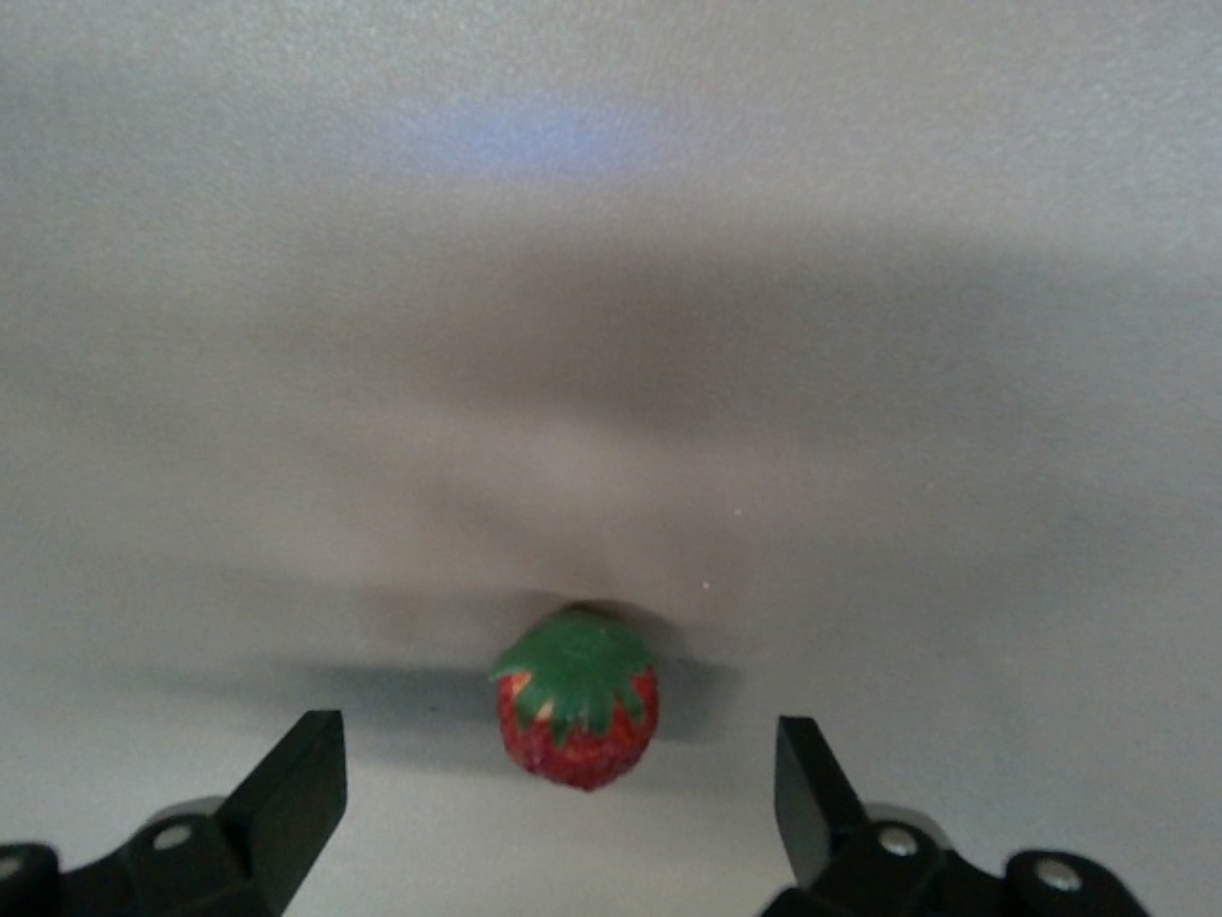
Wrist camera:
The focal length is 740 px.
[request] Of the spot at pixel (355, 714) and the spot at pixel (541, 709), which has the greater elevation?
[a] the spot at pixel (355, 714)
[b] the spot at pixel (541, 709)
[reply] [b] the spot at pixel (541, 709)
